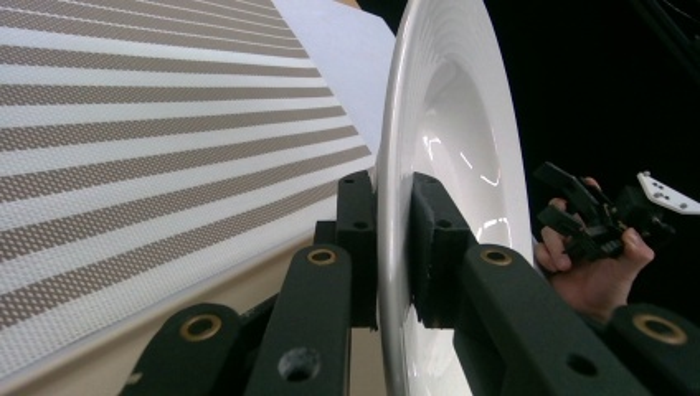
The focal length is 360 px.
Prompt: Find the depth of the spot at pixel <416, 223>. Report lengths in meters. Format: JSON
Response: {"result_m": 0.09}

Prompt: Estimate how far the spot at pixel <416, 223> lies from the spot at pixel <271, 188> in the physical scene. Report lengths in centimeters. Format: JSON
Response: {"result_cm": 16}

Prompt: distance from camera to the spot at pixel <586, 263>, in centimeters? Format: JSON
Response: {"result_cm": 44}

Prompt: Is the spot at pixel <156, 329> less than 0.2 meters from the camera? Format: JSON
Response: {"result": true}

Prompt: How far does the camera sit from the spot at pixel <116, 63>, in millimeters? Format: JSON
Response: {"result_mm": 200}

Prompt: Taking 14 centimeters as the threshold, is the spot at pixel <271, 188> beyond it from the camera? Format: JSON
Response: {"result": true}

